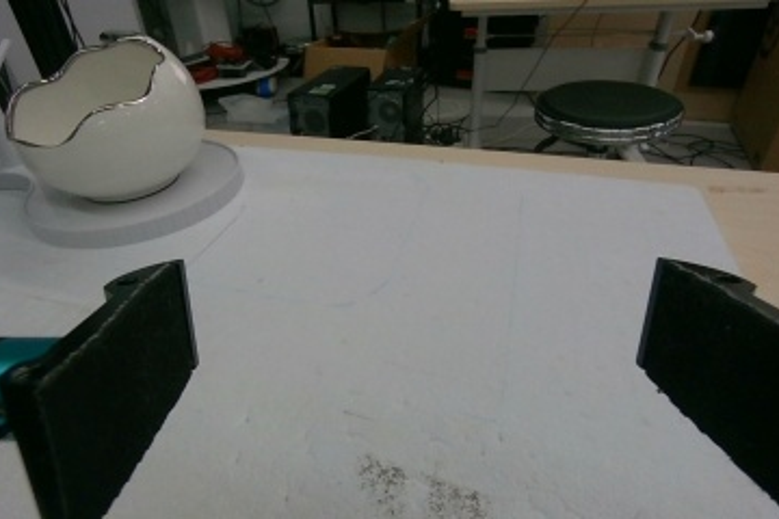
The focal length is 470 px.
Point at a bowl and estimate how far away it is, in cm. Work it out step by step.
Pixel: (107, 124)
Edges: (36, 173), (189, 75)
Size in pixels = sqrt((189 - 36)^2 + (173 - 75)^2) = 182 px
Real size ≈ 12.2 cm
Distance from the camera = focal length * real size / size in pixels = 470 * 12.2 / 182 = 31.5 cm
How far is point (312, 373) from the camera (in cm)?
22.6
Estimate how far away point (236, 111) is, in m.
2.712
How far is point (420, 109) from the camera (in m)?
1.900
